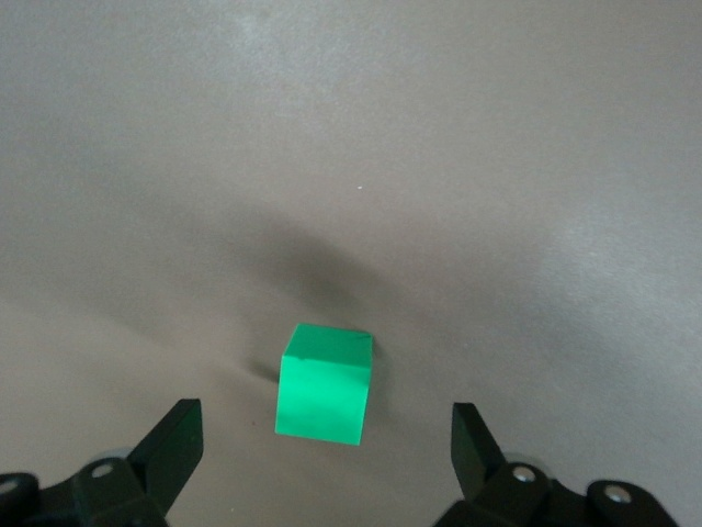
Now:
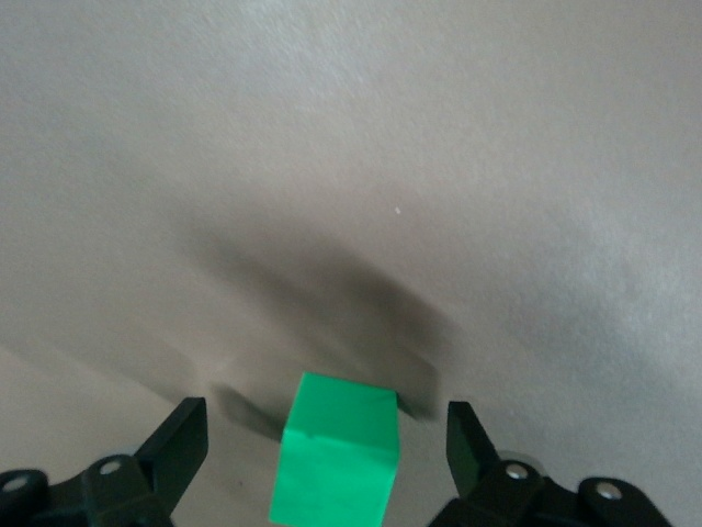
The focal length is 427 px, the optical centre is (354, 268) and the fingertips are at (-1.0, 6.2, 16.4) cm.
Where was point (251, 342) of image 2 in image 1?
[250, 307]
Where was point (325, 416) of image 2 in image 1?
[312, 351]
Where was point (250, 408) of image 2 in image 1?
[254, 361]
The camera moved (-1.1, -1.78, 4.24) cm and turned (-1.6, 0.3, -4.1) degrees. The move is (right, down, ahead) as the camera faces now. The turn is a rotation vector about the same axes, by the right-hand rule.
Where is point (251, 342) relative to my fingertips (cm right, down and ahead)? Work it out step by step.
In image 1: (250, 307)
Lens distortion: small
With the camera's turn undone = (250, 307) rotated by (1.6, -0.3, 4.1) degrees = (246, 287)
Disparity in y = 287 - 342 = -55 px
Pixels from centre = 287 - 268 = 19 px
Depth = (focal length · move down - pixels from centre · move ahead) / disparity = (427 · (-1.78) - 19 · 4.24) / (-55) = (-760.06 - 80.56) / (-55) = -840.62 / (-55) = 15.3 cm
Right of the camera = (x - centre x) · depth / focal length = (251 - 354) · 15.3 / 427 = -3.7 cm
Down from the camera = (y - centre y) · depth / focal length = (342 - 268) · 15.3 / 427 = 2.7 cm
From the fingertips = (right, down, depth) - fingertips = (-3.7, 2.7, 15.3) - (-1.0, 6.2, 16.4) = (-2.7, -3.5, -1.1) cm
Between the fingers? no
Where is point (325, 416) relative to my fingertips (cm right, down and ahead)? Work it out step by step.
In image 1: (312, 351)
Lens distortion: small
With the camera's turn undone = (312, 351) rotated by (1.6, -0.3, 4.1) degrees = (305, 335)
Disparity in y = 335 - 416 = -81 px
Pixels from centre = 335 - 268 = 67 px
Depth = (focal length · move down - pixels from centre · move ahead) / disparity = (427 · (-1.78) - 67 · 4.24) / (-81) = (-760.06 - 284.08) / (-81) = -1044.14 / (-81) = 12.9 cm
Right of the camera = (x - centre x) · depth / focal length = (325 - 354) · 12.9 / 427 = -0.9 cm
Down from the camera = (y - centre y) · depth / focal length = (416 - 268) · 12.9 / 427 = 4.5 cm
From the fingertips = (right, down, depth) - fingertips = (-0.9, 4.5, 12.9) - (-1.0, 6.2, 16.4) = (0.1, -1.7, -3.5) cm
Between the fingers? no
